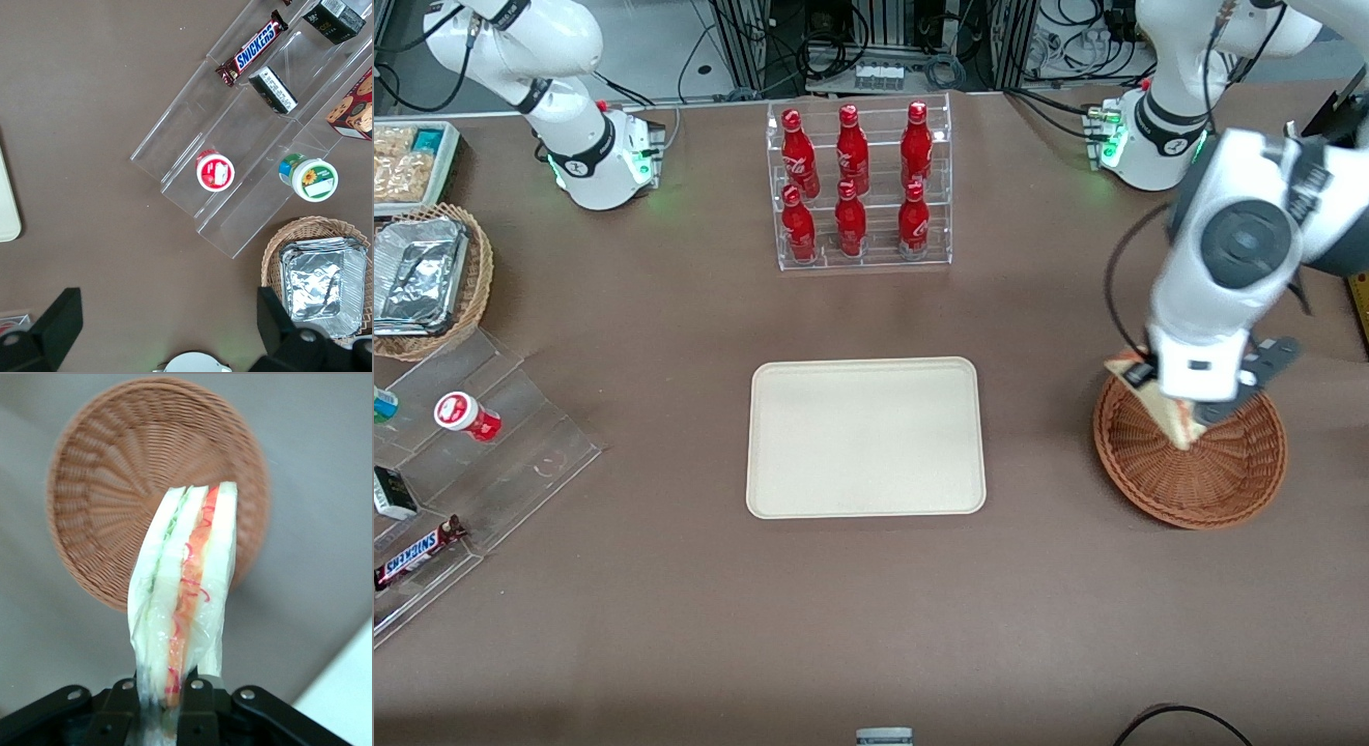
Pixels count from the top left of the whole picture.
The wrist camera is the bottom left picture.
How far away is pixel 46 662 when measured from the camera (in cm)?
50.6

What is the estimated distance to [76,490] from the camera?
0.428 metres

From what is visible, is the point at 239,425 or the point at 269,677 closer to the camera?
the point at 239,425

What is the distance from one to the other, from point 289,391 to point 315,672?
1.214 feet

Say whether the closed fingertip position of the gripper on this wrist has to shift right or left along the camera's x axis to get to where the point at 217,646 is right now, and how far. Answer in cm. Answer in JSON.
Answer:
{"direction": "right", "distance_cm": 2.2}

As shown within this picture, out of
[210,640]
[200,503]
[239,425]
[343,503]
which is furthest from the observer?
[343,503]

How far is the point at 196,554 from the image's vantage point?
5.94 inches

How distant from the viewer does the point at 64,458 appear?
1.312ft

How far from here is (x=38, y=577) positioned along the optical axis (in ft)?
1.606

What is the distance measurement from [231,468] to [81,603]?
306 millimetres

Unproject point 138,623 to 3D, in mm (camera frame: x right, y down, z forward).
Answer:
(-21, 29, 134)

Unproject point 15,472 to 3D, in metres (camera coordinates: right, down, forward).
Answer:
(-0.266, -0.136, 0.476)

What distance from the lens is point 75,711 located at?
0.103 m

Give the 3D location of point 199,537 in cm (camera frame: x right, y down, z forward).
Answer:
(0.7, -1.2, 15.9)

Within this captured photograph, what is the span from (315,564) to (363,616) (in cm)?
9.2

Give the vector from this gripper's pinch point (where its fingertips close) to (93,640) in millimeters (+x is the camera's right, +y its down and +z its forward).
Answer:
(-140, 74, 317)

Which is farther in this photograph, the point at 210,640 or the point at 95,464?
the point at 95,464

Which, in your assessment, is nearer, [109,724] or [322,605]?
[109,724]

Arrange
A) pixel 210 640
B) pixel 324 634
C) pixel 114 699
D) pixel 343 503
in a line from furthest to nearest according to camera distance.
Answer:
1. pixel 324 634
2. pixel 343 503
3. pixel 210 640
4. pixel 114 699

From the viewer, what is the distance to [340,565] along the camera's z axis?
381 millimetres

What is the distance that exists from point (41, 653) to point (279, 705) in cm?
50.1

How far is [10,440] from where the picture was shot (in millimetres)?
472

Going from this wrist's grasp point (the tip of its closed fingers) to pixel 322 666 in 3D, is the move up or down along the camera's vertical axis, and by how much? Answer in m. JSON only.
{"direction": "down", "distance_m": 0.091}

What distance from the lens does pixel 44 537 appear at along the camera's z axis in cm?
47.8

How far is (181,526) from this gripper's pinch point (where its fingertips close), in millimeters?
73

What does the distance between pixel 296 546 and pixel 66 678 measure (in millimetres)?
421

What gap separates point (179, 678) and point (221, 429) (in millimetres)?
315
